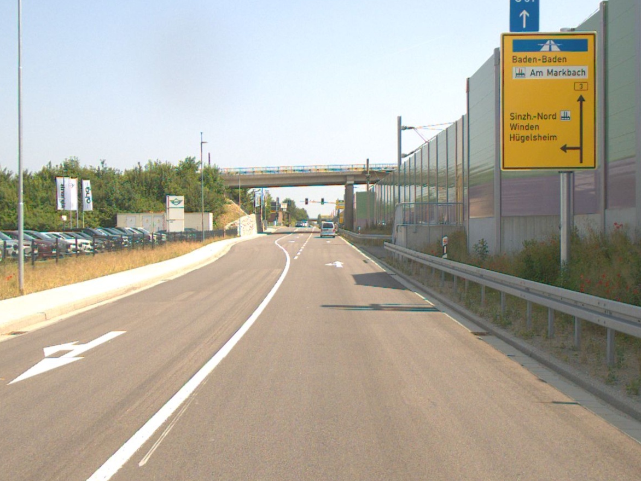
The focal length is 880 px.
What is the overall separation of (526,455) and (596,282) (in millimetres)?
8593

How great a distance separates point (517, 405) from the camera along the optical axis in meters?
8.29

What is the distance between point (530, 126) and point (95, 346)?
9446 mm

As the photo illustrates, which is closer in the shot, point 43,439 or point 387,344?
point 43,439

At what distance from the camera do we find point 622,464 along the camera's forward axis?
6.23m

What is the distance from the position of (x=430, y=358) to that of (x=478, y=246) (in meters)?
17.4

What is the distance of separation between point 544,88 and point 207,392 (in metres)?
11.1

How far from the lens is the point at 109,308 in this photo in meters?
19.1

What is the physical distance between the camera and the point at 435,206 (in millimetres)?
42494

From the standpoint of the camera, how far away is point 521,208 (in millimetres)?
24373

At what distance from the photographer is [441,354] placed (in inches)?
459

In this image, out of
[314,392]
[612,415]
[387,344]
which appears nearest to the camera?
[612,415]

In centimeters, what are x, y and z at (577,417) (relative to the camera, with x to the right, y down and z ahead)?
(228, 150, 779)

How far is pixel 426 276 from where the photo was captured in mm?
28047

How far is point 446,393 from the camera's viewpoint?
8891mm

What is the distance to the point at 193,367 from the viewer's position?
10.4m

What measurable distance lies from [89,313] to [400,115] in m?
56.7

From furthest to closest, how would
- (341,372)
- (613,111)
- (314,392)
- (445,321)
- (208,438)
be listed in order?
(613,111) > (445,321) > (341,372) > (314,392) > (208,438)

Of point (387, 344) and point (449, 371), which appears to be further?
point (387, 344)

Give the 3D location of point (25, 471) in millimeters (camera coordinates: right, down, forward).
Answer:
(-1982, 1480, 5988)

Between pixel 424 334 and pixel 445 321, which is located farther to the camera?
pixel 445 321

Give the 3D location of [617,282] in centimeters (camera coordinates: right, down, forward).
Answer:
(469, 64, 1387)

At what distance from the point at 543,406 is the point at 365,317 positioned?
829 centimetres
